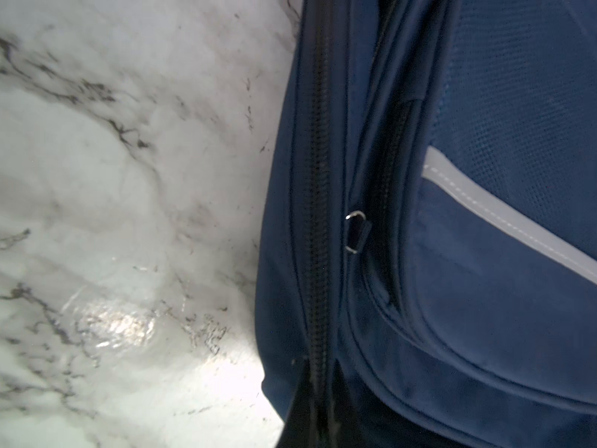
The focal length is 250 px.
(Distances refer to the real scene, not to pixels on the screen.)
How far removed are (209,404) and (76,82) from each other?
5.29 inches

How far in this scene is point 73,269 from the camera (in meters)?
0.099

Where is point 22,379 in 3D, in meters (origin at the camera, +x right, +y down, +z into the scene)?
(-0.101, 0.054, 0.098)

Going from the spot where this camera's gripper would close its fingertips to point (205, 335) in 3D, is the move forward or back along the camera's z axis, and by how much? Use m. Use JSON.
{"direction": "forward", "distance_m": 0.021}

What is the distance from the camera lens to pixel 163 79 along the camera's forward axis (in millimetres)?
102

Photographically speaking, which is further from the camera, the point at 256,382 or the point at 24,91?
the point at 256,382

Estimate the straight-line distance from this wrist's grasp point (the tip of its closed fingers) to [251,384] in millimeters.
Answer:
47

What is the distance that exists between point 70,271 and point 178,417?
7.4 cm

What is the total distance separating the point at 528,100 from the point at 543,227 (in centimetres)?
5.5

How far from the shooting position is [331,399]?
0.229ft

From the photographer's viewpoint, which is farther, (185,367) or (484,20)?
(185,367)

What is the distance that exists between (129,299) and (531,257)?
0.177 meters

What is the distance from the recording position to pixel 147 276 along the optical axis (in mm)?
107

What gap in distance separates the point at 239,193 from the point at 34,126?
0.233 feet

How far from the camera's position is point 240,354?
0.121 metres

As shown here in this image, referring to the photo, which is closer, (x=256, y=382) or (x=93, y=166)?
(x=93, y=166)

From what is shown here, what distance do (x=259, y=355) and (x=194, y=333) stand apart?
1.21 inches

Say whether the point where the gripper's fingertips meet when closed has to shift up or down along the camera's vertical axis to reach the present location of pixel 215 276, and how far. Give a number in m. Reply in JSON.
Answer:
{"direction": "up", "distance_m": 0.029}

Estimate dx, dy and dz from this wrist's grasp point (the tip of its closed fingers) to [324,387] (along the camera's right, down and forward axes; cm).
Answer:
(0.2, -0.4, -1.9)

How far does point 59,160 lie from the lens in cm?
9.5

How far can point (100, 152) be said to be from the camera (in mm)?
98

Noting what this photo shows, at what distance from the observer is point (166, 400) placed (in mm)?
114

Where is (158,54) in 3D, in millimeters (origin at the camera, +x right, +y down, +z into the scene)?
(-54, -61, 101)

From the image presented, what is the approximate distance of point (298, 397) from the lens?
0.234 ft

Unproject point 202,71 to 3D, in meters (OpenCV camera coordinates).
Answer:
(-0.039, -0.059, 0.106)
